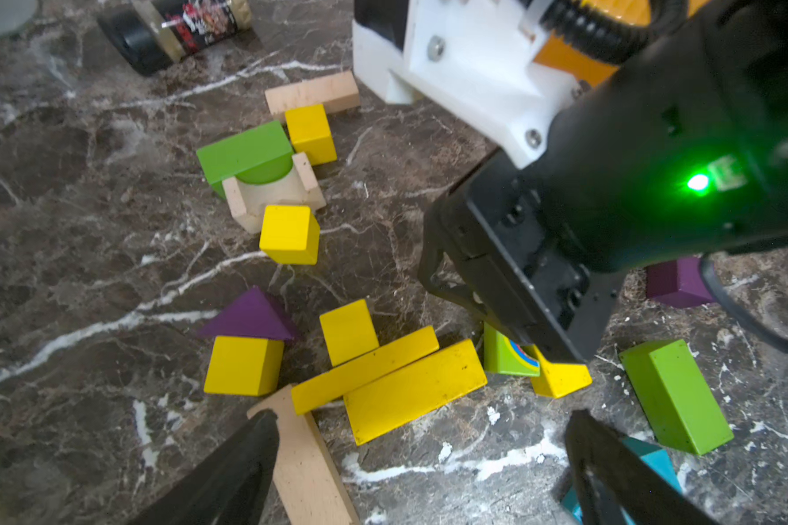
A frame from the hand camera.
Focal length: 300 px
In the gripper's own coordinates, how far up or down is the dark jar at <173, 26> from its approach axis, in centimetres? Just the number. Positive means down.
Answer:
-13.5
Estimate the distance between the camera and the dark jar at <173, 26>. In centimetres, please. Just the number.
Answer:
23.9
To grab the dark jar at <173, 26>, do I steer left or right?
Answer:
left
